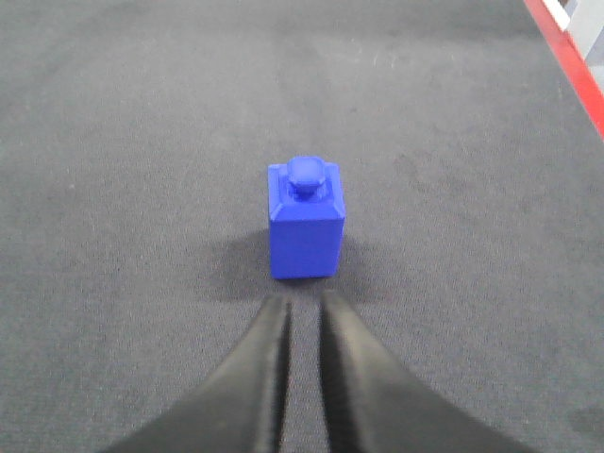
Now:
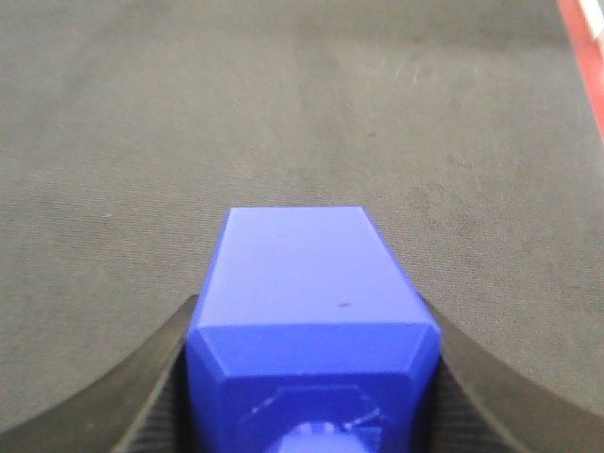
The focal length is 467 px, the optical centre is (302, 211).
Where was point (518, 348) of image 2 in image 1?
[526, 301]
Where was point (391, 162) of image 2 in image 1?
[374, 134]
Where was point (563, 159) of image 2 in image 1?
[549, 127]
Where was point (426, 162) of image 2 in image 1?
[410, 133]
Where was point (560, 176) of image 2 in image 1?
[548, 142]
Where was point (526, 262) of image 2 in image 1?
[523, 219]
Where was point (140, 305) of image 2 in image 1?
[103, 271]
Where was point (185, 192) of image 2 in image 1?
[157, 163]
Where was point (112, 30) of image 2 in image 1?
[87, 28]
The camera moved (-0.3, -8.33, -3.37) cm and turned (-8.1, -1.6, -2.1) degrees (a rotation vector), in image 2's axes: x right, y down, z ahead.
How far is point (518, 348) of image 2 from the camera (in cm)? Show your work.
Match in image 1: (526, 301)
Lens distortion: small
Corrected for the turn = (526, 301) rotated by (8.1, 1.6, 2.1) degrees = (536, 243)
Shift in y = 243 - 348 = -105 px
Pixels from centre = 243 - 211 = 32 px
Depth = (focal length × move down - pixels from centre × move ahead) / shift = (467 × (-8.33) - 32 × (-3.37)) / (-105) = (-3890.11 - (-107.84)) / (-105) = -3782.27 / (-105) = 36.0 cm
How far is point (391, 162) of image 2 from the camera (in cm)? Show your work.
Match in image 1: (374, 134)
Lens distortion: small
Corrected for the turn = (374, 134) rotated by (8.1, 1.6, 2.1) degrees = (394, 67)
Shift in y = 67 - 162 = -95 px
Pixels from centre = 67 - 211 = -144 px
Depth = (focal length × move down - pixels from centre × move ahead) / shift = (467 × (-8.33) - (-144) × (-3.37)) / (-95) = (-3890.11 - 485.28) / (-95) = -4375.39 / (-95) = 46.1 cm
